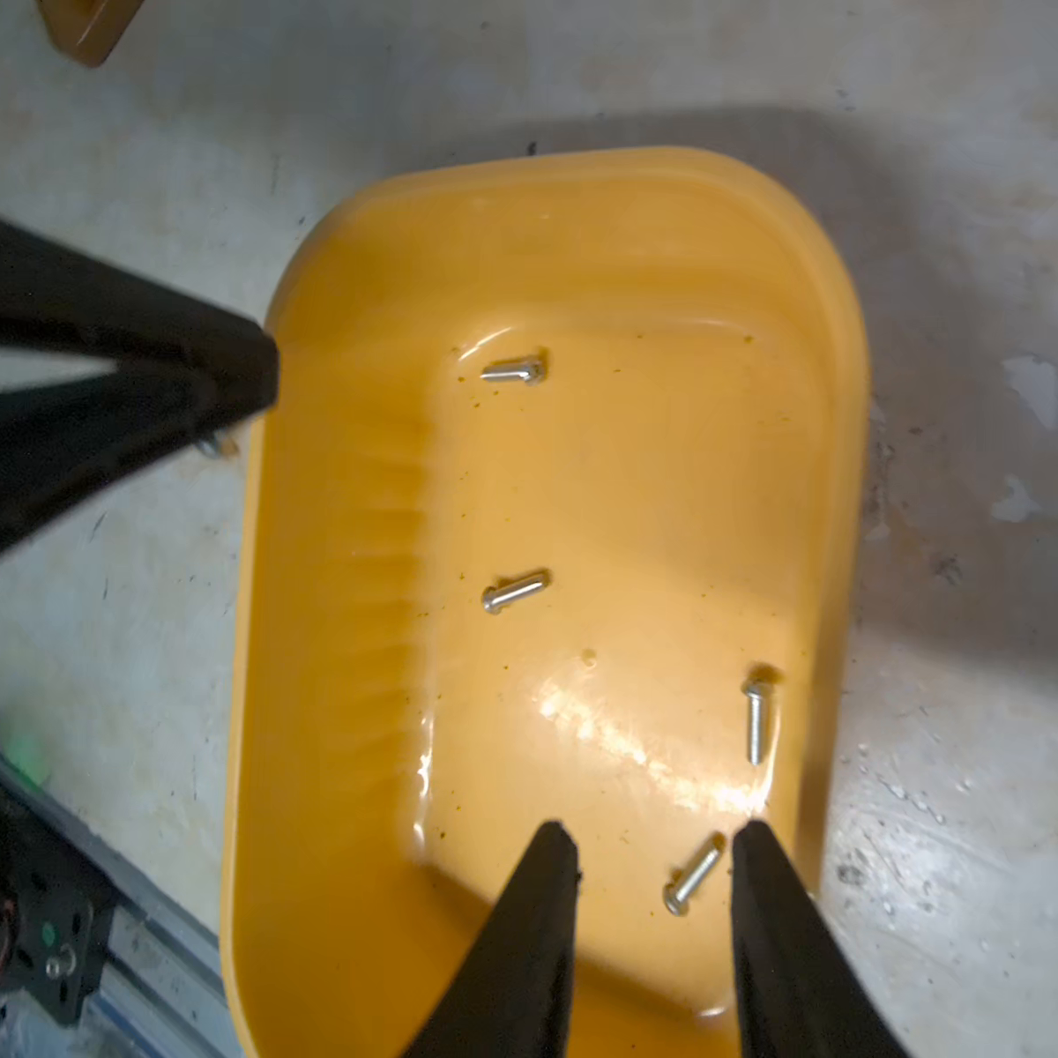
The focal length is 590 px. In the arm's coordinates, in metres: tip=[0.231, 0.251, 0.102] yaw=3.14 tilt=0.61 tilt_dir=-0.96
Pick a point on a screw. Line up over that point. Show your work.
Screw: pixel (706, 857)
Where the gripper would land: (735, 708)
Error right in the image: about -0.010 m
Error up in the image: about -0.045 m
Image right, in the arm's axes = (cos(yaw), sin(yaw)) = (cos(3.14), sin(3.14)) = (-1.000, 0.002)
Image up, in the arm's axes = (-sin(yaw), cos(yaw)) = (-0.002, -1.000)
Move = error right * image right + error up * image up = -0.010 * (-1.000, 0.002) + (-0.045) * (-0.002, -1.000) = (0.010, 0.045) m
Target = tip + move = (0.231, 0.251) + (0.010, 0.045) = (0.241, 0.296) m
Distance to move = sqrt(0.010^2 + 0.045^2) = 0.046 m
Already lined up (within 0.02 m)? 0.046 >= 0.02, so no
